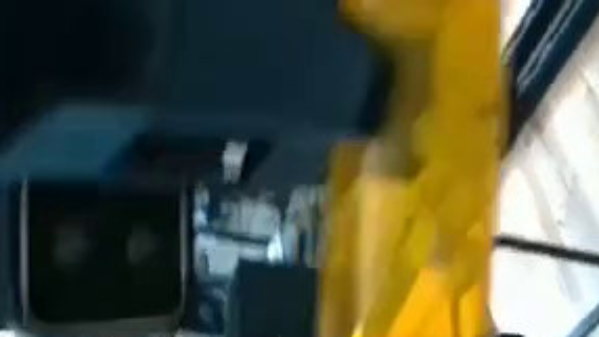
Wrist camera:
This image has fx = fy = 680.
Which of these is closer to the viewer: the spot at pixel <390, 281> or the spot at pixel <595, 34>?
For the spot at pixel <390, 281> versus the spot at pixel <595, 34>, closer to the camera is the spot at pixel <390, 281>.
How far off is the spot at pixel <574, 143> from whoever took this picture? I need it in mm.
In this image, the depth of the spot at pixel <574, 143> is roughly 560 mm.
How far is the spot at pixel <390, 281> to the spot at pixel <595, 34>? I need it in mm.
The Euclidean distance from the spot at pixel <390, 281> to the spot at pixel <595, 34> measures 521 mm.
